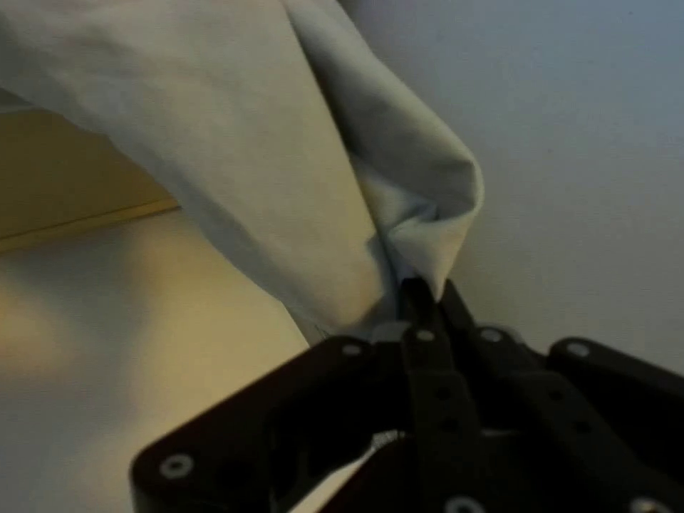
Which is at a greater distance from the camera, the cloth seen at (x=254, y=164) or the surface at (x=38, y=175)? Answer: It would be the surface at (x=38, y=175).
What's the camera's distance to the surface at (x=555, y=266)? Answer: It's about 43.1 cm away.
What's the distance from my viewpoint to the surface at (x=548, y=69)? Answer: Around 38.6 cm.
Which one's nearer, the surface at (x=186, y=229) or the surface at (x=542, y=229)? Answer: The surface at (x=542, y=229), it seems.
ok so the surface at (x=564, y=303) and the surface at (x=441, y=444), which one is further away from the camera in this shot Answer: The surface at (x=564, y=303), I'd say.
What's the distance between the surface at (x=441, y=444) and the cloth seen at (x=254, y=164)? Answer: Around 9.2 cm.
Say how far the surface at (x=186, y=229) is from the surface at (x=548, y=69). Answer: roughly 36.4 cm
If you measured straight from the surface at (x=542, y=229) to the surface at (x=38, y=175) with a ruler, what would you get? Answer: 39.7 cm or so.
